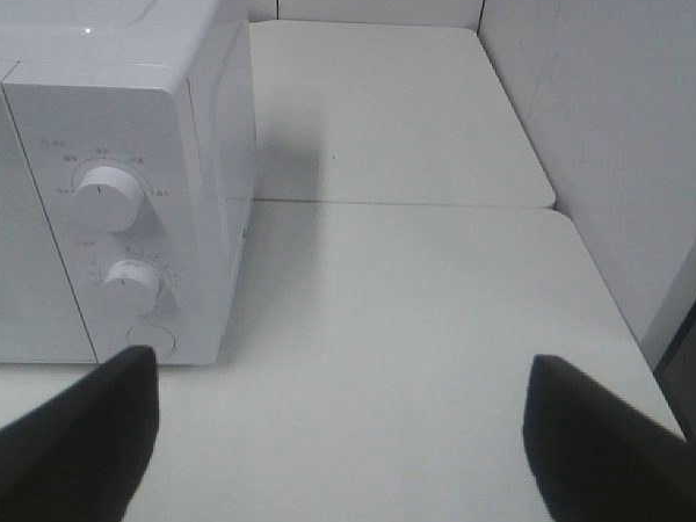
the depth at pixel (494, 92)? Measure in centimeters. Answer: 89.1 cm, roughly.
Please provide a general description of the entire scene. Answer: A white, box-shaped appliance with round controls on its front stands at the left on a pale, otherwise empty surface. A light grey wall rises on the right. Two dark, blurred gripper fingers enter from the lower left and lower right.
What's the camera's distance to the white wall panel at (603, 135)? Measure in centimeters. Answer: Depth: 59.5 cm.
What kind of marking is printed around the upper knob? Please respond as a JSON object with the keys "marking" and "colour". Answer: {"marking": "a curved line with small printed labels around it", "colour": "grey"}
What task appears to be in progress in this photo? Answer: No specific task is evident, as the open gripper is above a bare surface and holds nothing.
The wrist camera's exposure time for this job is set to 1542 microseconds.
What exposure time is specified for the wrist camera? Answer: 1542 microseconds
